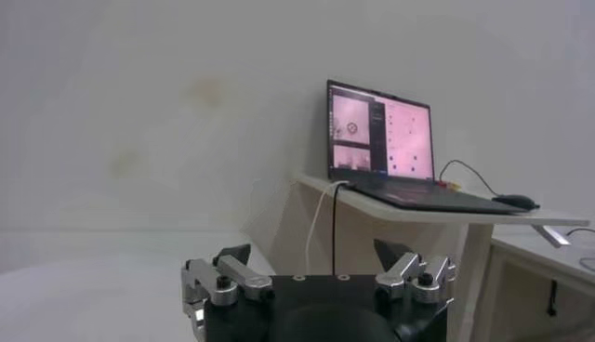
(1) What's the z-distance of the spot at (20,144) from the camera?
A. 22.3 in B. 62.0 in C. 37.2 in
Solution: A
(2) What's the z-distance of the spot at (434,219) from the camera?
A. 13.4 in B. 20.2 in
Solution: B
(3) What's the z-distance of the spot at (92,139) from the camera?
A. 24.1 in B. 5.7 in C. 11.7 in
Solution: A
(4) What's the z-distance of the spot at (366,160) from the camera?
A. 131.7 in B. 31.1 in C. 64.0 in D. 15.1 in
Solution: B
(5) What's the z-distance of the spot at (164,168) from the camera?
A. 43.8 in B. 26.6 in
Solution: B
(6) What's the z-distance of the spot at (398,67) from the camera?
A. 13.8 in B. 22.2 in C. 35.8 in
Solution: C
